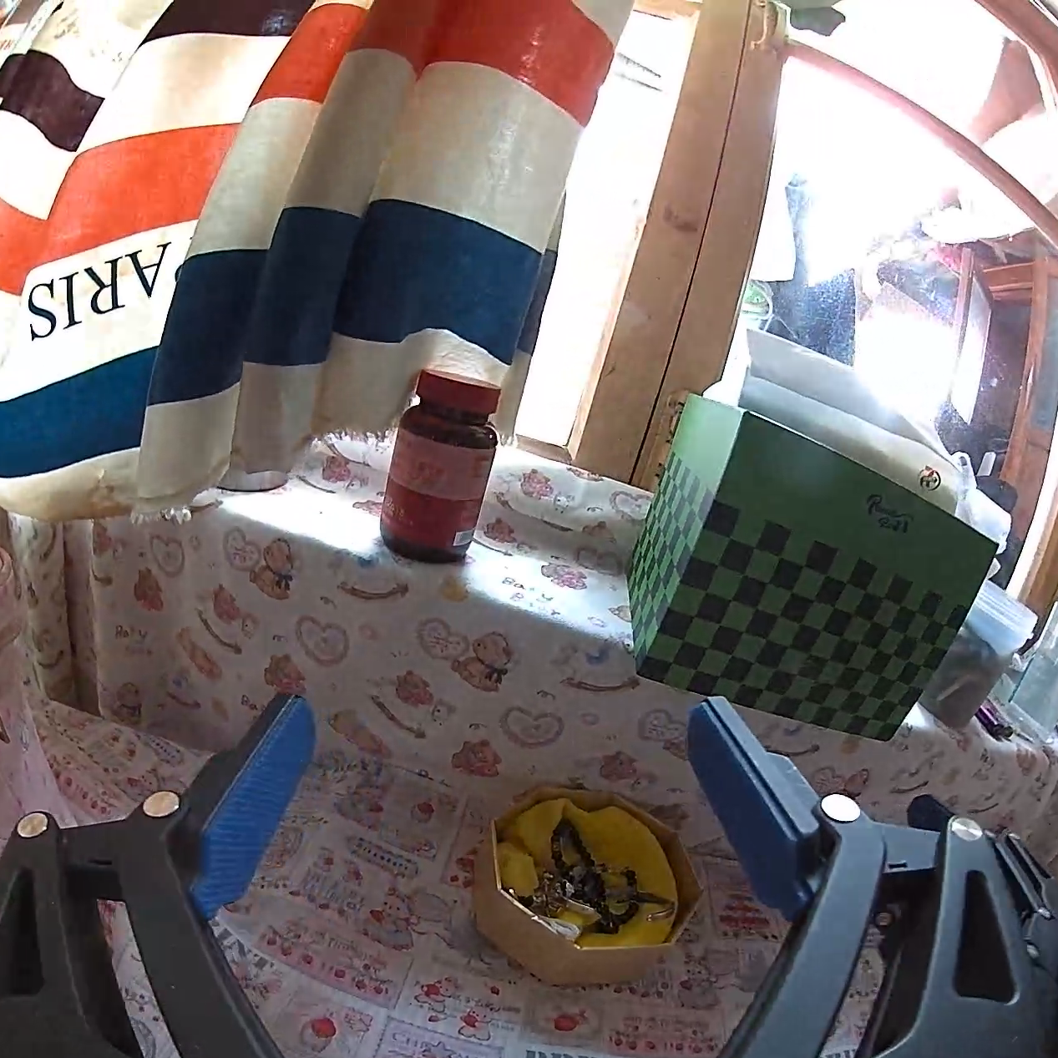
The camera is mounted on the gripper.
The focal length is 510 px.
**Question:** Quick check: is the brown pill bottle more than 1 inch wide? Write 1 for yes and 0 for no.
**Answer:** 1

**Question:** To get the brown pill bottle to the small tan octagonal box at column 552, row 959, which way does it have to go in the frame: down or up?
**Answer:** down

